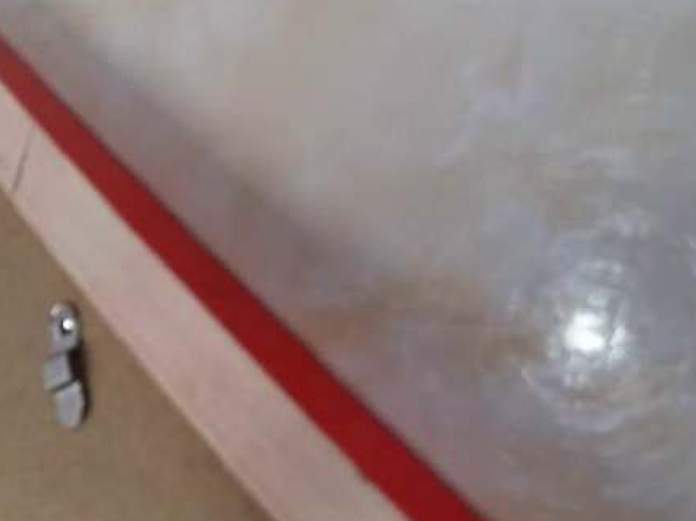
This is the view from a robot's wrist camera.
pixel (236, 479) distance from lens (centimetres): 13.4
measured depth of pixel (96, 307) (centimetres): 15.5
Distance (pixel (96, 307), pixel (236, 479)) (centimetres): 4.6
distant one of pixel (54, 413), pixel (441, 89): pixel (54, 413)
